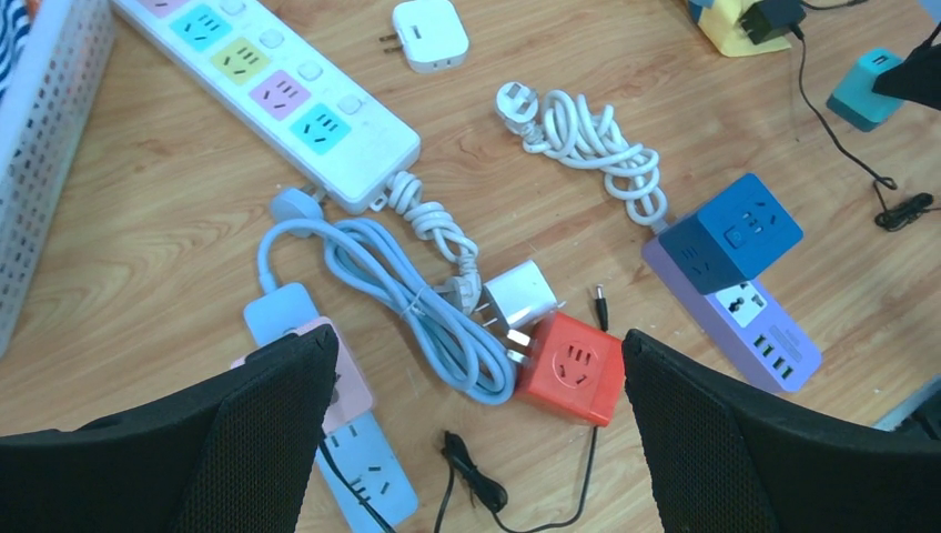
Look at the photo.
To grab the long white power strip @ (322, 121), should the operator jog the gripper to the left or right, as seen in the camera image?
Left.
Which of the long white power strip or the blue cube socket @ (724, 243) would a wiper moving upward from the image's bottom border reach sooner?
The blue cube socket.
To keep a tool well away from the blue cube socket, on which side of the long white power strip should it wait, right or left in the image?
Left.
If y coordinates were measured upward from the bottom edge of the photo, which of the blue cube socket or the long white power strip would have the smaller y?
The blue cube socket.
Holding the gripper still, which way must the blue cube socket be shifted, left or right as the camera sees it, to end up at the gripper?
Left.
